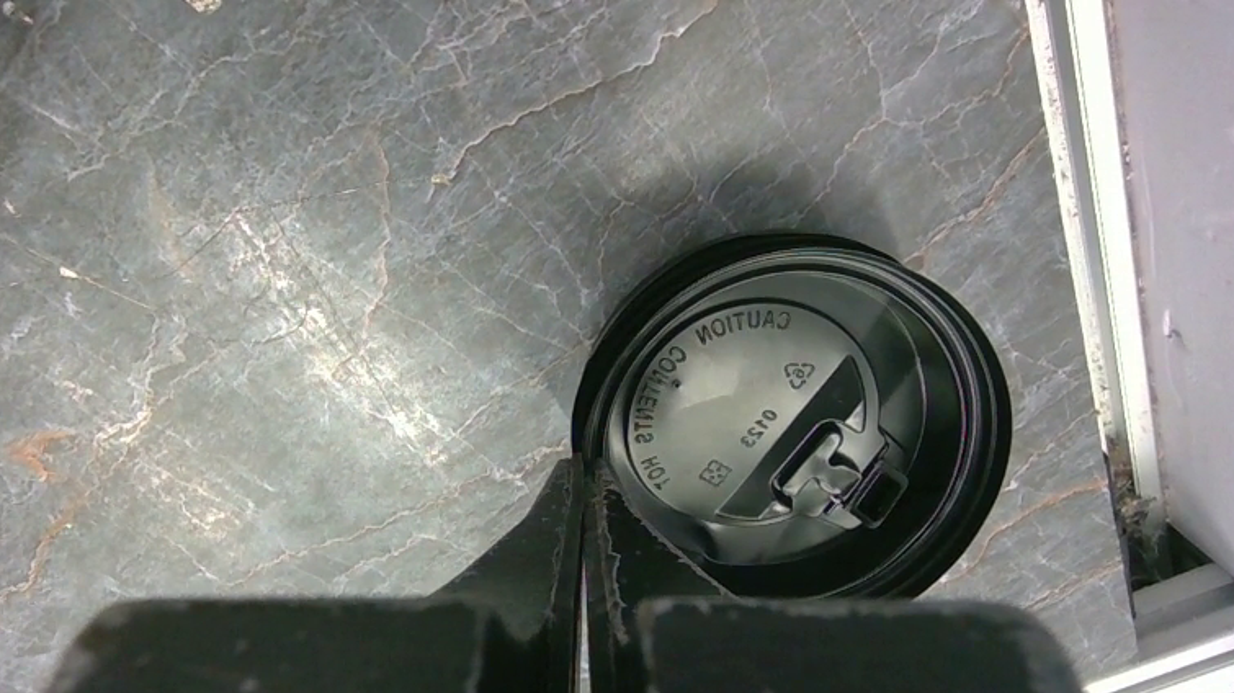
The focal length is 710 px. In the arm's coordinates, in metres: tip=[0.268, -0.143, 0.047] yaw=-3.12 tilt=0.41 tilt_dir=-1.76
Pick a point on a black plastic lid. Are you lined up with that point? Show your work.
Black plastic lid: pixel (793, 417)
Where the gripper would land: (571, 384)
Offset right in the picture ≈ 0.049 m
Offset up in the picture ≈ 0.005 m (as if seen from straight overhead; perspective puts the point's pixel below the landing spot)
Picture right, in the arm's axes = (cos(yaw), sin(yaw)) = (cos(-3.12), sin(-3.12)) = (-1.000, -0.022)
Picture up, in the arm's axes = (-sin(yaw), cos(yaw)) = (0.022, -1.000)
Move = offset right × picture right + offset up × picture up = 0.049 × (-1.000, -0.022) + 0.005 × (0.022, -1.000) = (-0.049, -0.006) m
New position = tip + move = (0.268, -0.143) + (-0.049, -0.006) = (0.219, -0.149) m
Distance to move = √((-0.049)² + (-0.006)²) = 0.049 m
Lined up (within 0.02 m)? 0.049 ≥ 0.02, so no
